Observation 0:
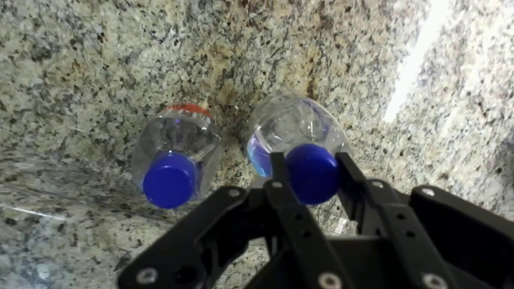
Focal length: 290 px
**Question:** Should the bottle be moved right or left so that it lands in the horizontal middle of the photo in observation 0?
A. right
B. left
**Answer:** A. right

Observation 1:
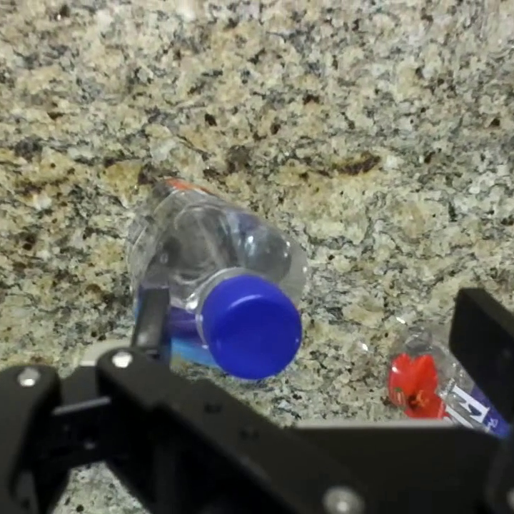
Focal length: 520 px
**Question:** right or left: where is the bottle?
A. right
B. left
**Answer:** A. right

